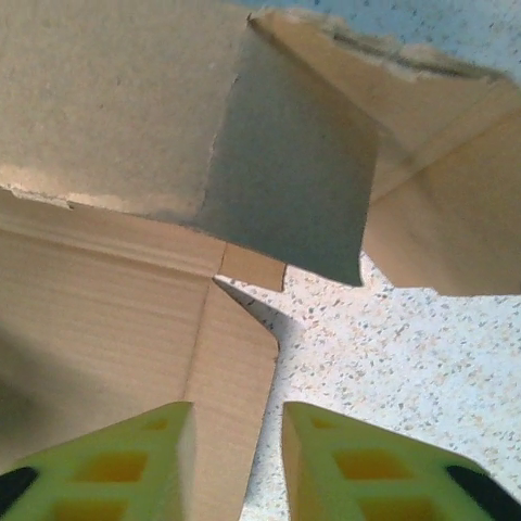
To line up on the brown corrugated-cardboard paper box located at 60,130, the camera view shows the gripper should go up.
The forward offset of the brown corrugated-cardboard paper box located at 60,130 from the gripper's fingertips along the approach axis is 2.2 centimetres.
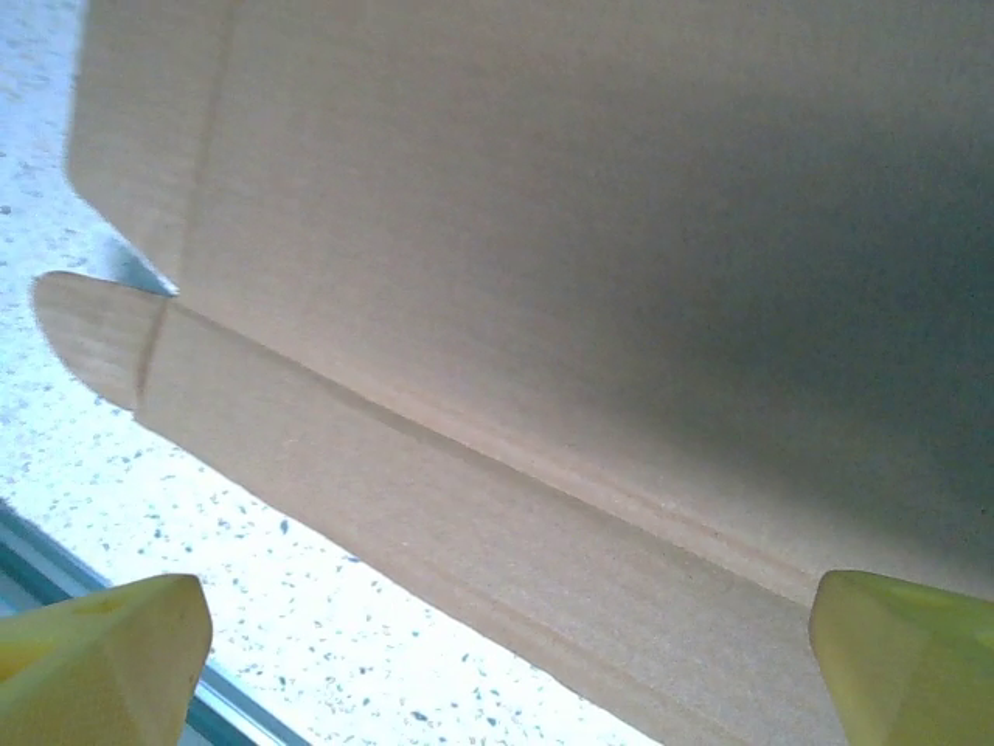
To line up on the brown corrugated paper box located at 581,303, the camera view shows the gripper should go up.
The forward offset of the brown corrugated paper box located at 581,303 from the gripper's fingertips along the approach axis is 7.8 centimetres.
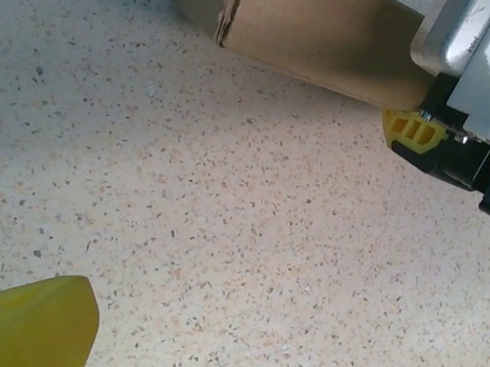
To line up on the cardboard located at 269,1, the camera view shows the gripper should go up.
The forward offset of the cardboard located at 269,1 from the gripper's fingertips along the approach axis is 13.1 centimetres.
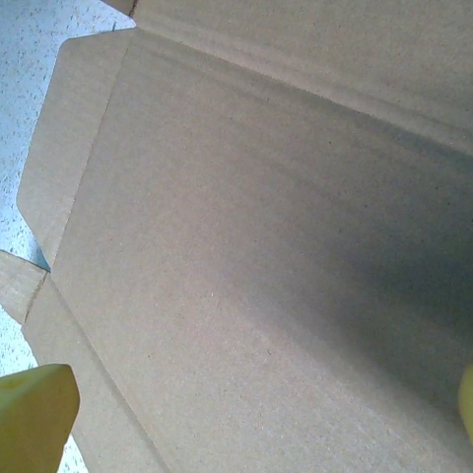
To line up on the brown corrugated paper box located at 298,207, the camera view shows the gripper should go up.
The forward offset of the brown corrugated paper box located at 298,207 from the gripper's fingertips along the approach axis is 5.4 centimetres.
